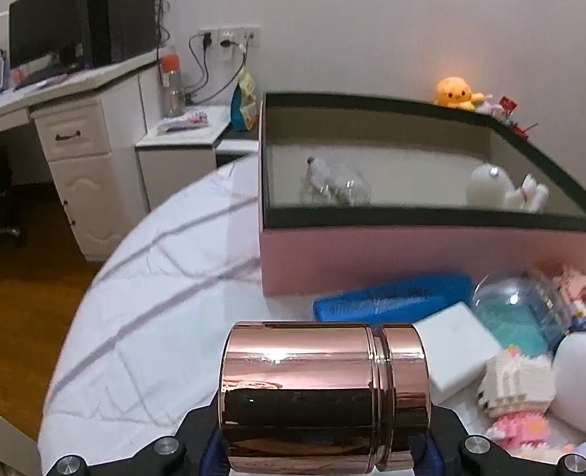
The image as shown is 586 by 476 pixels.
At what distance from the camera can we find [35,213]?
155.8cm

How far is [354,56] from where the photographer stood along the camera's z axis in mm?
1197

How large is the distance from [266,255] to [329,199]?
0.276 ft

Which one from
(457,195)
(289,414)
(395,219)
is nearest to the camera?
(289,414)

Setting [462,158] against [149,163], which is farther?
[149,163]

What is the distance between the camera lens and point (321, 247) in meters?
0.18

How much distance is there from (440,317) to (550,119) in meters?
1.57

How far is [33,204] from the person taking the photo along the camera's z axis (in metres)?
1.64

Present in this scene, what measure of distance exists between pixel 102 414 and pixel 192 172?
3.603ft

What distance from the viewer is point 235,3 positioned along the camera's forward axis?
3.638 feet

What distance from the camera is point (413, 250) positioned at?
7.35 inches

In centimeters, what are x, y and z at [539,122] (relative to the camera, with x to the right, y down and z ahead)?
(105.4, -55.4, 119.6)

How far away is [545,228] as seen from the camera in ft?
0.61

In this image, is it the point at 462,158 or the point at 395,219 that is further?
the point at 462,158

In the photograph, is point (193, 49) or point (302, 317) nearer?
point (302, 317)

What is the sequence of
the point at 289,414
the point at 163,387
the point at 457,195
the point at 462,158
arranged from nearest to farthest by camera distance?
the point at 289,414 < the point at 163,387 < the point at 457,195 < the point at 462,158

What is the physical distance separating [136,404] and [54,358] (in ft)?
3.57

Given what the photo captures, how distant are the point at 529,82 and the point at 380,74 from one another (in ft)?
2.10

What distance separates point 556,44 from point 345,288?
1.56m

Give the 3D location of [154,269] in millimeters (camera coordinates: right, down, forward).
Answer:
(-89, 18, 211)

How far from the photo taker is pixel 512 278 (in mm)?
197

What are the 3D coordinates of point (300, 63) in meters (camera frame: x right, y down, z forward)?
(0.017, -0.683, 1.241)

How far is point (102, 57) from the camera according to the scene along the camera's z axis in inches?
37.24
